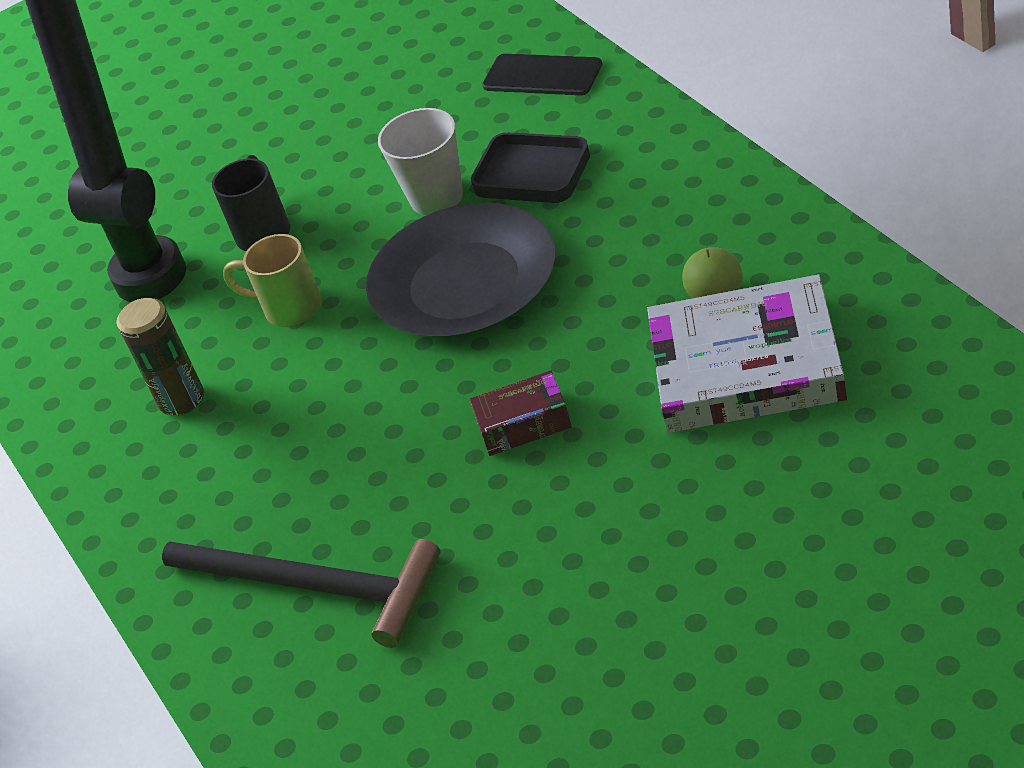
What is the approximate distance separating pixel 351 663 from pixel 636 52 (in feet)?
7.278

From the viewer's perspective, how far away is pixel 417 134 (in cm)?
219.6

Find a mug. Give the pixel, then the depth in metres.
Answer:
[249,201], 2.164 metres

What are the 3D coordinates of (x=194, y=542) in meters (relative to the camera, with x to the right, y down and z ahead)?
(-0.322, 0.161, 1.910)

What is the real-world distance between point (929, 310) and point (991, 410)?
0.501 ft

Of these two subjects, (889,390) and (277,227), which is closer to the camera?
(889,390)

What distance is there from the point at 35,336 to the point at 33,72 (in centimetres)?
56.1

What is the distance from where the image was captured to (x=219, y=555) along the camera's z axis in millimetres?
1855

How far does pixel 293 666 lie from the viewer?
1770 mm

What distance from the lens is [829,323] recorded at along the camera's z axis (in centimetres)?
187.8

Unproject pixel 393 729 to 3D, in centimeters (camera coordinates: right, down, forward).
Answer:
(-10.7, 31.1, 169.5)

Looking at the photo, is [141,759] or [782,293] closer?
[782,293]

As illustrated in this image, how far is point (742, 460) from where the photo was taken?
5.997 feet

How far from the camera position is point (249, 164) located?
7.234 feet

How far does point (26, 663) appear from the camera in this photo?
9.716 feet

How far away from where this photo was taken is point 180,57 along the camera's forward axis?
2546mm

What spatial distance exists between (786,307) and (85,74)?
2.586 ft

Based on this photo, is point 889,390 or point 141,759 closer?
point 889,390
